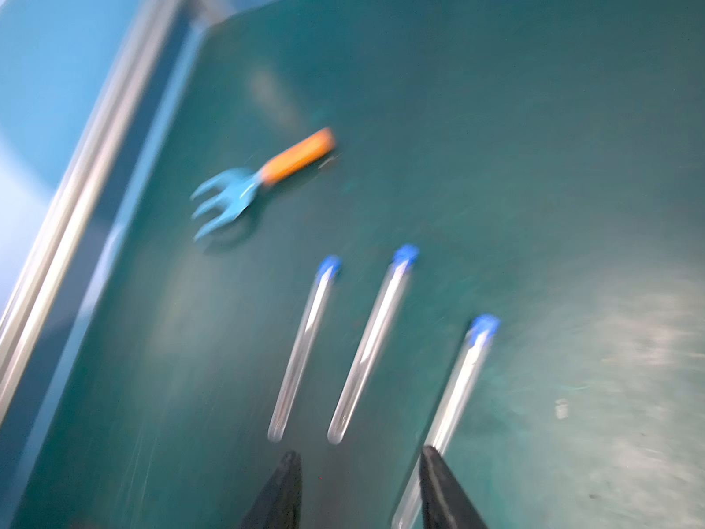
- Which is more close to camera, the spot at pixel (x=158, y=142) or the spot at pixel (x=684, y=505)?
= spot at pixel (x=684, y=505)
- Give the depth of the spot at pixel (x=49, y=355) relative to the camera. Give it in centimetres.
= 39.4
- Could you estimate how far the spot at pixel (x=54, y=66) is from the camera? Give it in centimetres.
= 37.9
